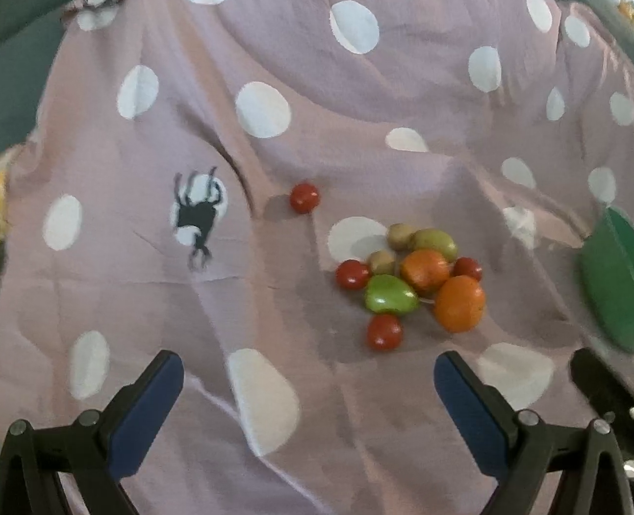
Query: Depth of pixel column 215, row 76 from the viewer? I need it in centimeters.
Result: Approximately 27.8 cm.
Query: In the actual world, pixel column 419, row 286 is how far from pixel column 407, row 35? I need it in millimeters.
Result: Approximately 305 mm.
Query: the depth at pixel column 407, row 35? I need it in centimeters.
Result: Approximately 28.6 cm.
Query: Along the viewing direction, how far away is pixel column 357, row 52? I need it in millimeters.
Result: Approximately 302 mm.
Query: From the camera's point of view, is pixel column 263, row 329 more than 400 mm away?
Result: No.
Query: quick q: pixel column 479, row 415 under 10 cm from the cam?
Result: Yes.
